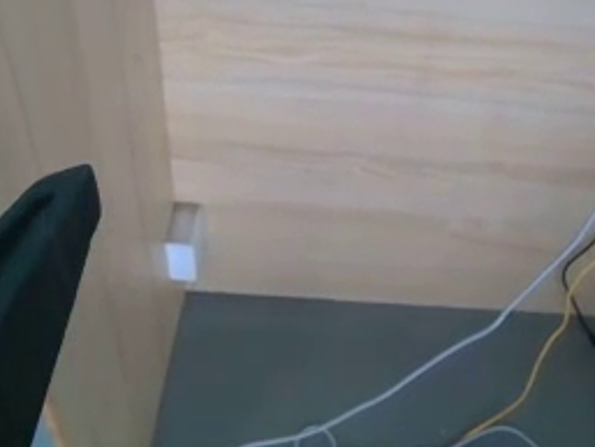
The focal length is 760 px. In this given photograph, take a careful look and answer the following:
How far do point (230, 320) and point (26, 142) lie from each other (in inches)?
30.48

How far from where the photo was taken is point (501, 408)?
3.700 ft

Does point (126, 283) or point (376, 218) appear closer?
point (126, 283)

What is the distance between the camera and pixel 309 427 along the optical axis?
1.098 metres

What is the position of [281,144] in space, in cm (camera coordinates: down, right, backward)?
(-9.5, -2.5, -101.7)

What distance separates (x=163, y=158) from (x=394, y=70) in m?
0.303

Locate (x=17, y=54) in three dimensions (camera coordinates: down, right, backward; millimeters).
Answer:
(-89, -153, -429)

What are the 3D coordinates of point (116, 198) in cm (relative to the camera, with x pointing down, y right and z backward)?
(-1.9, -17.6, -75.4)

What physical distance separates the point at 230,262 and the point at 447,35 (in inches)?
19.10

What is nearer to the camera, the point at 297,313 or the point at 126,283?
the point at 126,283

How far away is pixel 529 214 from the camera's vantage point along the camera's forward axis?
1090mm

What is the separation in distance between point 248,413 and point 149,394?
0.518ft

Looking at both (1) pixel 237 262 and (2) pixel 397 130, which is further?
(1) pixel 237 262

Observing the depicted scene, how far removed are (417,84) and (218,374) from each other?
0.513 m

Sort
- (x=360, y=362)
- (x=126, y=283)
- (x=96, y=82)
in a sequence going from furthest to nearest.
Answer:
1. (x=360, y=362)
2. (x=126, y=283)
3. (x=96, y=82)

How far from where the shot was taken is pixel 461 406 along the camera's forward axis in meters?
1.128

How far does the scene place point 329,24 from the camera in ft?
2.912

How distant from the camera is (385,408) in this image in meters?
1.121

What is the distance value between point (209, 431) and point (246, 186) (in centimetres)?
34.5

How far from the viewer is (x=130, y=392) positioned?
0.902m

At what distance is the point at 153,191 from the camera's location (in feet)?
3.061

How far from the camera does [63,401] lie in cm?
64.5

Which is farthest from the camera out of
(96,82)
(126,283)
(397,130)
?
(397,130)
